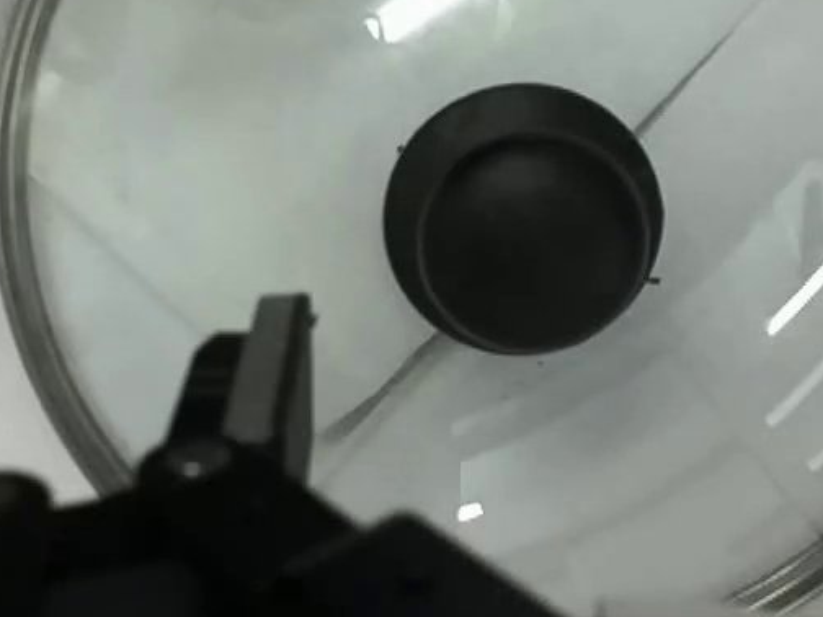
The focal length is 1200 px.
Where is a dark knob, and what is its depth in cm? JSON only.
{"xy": [526, 190], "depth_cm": 23.7}
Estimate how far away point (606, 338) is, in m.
0.298
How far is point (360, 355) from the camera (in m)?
0.301
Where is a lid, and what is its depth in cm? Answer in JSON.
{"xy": [511, 56], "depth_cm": 28.7}
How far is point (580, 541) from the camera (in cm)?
30.7
